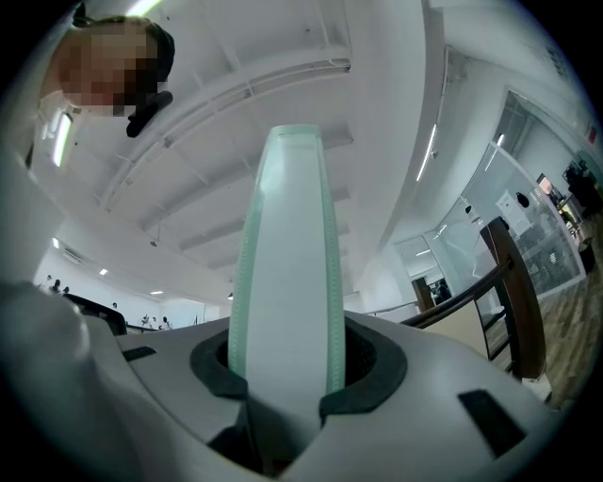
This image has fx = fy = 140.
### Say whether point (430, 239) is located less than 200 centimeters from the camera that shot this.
no

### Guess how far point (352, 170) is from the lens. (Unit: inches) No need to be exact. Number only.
107

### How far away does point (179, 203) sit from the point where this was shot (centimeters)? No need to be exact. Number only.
264

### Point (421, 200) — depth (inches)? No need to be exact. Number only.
111

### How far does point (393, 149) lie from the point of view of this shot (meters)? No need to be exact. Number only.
1.24

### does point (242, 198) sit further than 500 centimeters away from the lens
no

